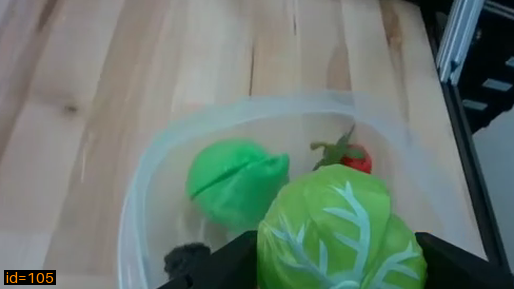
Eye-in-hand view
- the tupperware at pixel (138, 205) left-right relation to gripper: Left
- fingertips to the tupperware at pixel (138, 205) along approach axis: 103 mm
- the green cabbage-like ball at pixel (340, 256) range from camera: 86 mm
